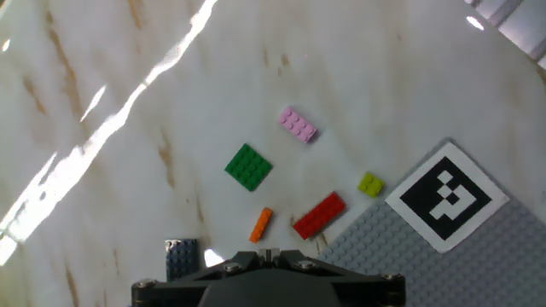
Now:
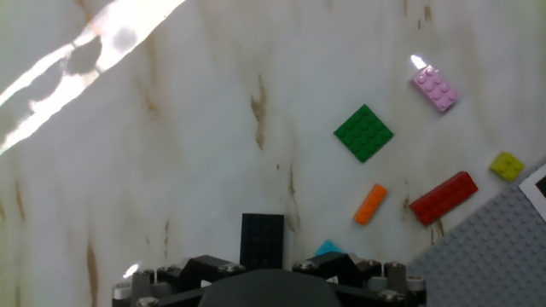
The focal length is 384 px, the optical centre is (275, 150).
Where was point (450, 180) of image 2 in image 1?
[323, 200]
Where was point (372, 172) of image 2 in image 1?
[261, 198]
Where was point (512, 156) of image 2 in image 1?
[372, 175]
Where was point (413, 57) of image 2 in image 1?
[279, 100]
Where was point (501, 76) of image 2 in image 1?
[357, 105]
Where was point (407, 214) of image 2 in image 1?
[293, 230]
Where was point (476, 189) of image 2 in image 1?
[345, 206]
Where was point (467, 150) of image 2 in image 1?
[336, 172]
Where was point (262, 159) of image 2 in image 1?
[175, 196]
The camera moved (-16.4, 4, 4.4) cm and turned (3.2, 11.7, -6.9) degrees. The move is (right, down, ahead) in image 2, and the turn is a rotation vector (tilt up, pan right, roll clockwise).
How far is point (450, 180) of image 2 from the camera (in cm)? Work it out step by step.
Same point in image 1: (323, 200)
Lens distortion: small
With the camera's turn undone = (323, 200) rotated by (-3.2, -11.7, 6.9) degrees = (237, 223)
Disparity in x = 237 - 450 = -213 px
Pixels from centre = 237 - 275 = -38 px
Depth = (focal length * move right - pixels from centre * move ahead) / disparity = (384 * (-16.4) - (-38) * 4.4) / (-213) = (-6297.6 - (-167.2)) / (-213) = -6130.4 / (-213) = 28.8 cm
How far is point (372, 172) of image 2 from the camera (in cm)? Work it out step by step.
Same point in image 1: (261, 198)
Lens distortion: small
With the camera's turn undone = (261, 198) rotated by (-3.2, -11.7, 6.9) degrees = (173, 215)
Disparity in x = 173 - 372 = -199 px
Pixels from centre = 173 - 275 = -102 px
Depth = (focal length * move right - pixels from centre * move ahead) / disparity = (384 * (-16.4) - (-102) * 4.4) / (-199) = (-6297.6 - (-448.8)) / (-199) = -5848.8 / (-199) = 29.4 cm
